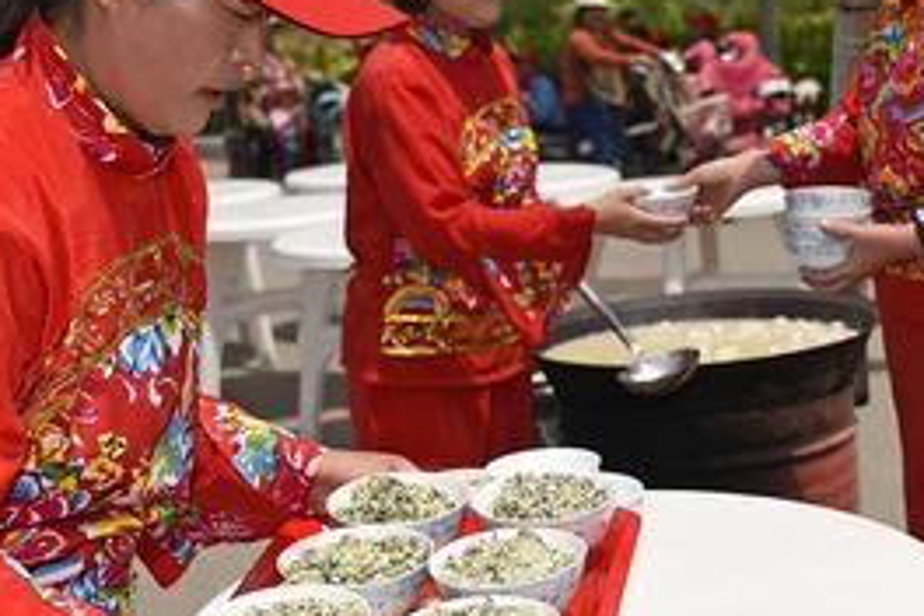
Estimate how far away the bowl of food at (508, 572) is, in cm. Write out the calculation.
Edges: (431, 554), (582, 575)
True size ≈ 19.1 cm
Size in pixels = √((582 - 431)² + (575 - 554)²) = 152 px
Focal length ≈ 1710 px
Distance from the camera = focal length × true size / size in pixels = 1710 × 19.1 / 152 = 214.9 cm
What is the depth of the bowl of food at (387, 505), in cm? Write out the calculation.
Edges: (327, 497), (462, 521)
True size ≈ 19.2 cm
Size in pixels = √((462 - 327)² + (521 - 497)²) = 137 px
Distance from the camera = focal length × true size / size in pixels = 1710 × 19.2 / 137 = 239.6 cm
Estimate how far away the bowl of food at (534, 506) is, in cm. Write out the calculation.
Edges: (476, 490), (615, 511)
True size ≈ 20.2 cm
Size in pixels = √((615 - 476)² + (511 - 490)²) = 141 px
Distance from the camera = focal length × true size / size in pixels = 1710 × 20.2 / 141 = 245.0 cm
